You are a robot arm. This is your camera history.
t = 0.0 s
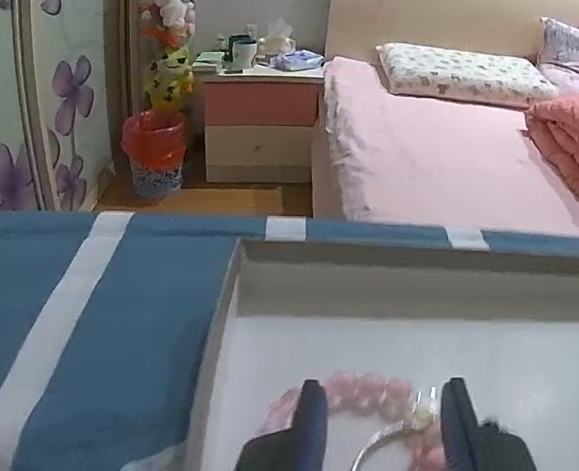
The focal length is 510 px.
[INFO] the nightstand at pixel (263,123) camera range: 1892 mm.
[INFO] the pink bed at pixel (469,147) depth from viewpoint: 1322 mm.
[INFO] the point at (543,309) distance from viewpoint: 273 mm.
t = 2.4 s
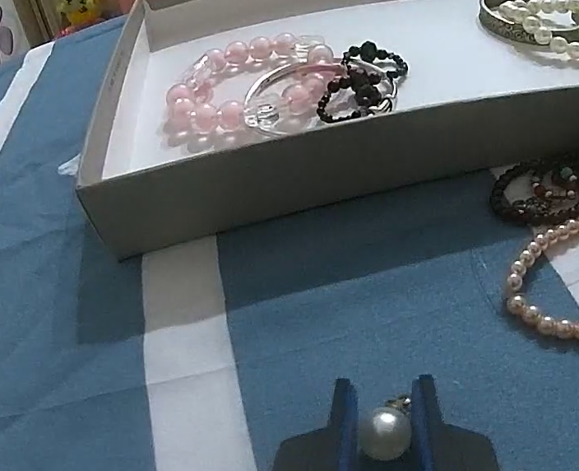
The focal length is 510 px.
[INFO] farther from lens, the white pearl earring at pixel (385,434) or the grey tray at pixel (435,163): The grey tray.
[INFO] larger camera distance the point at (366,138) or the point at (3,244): The point at (3,244).
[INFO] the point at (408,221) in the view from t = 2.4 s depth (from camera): 165 mm.
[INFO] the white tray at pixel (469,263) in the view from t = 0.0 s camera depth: 277 mm.
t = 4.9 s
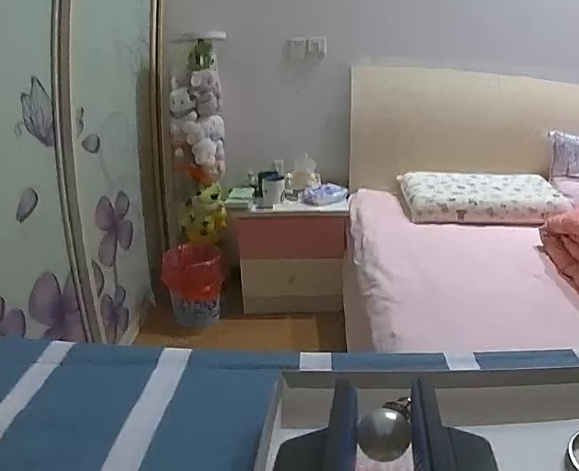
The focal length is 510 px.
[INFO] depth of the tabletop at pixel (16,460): 305 mm.
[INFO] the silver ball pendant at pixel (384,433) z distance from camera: 111 mm.
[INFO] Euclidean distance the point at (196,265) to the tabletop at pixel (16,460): 1663 mm.
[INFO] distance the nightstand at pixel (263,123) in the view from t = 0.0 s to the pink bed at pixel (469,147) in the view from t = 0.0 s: 842 mm.
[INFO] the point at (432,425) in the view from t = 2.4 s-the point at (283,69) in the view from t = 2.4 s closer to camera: The point at (432,425) in the view from t = 2.4 s.
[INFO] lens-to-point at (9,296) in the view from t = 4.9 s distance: 1163 mm.
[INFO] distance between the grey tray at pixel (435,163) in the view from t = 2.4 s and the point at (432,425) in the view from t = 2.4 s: 100 mm.
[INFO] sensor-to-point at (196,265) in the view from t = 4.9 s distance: 1960 mm.
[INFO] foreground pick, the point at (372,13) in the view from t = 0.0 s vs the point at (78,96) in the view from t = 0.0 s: The point at (78,96) in the view from t = 0.0 s.
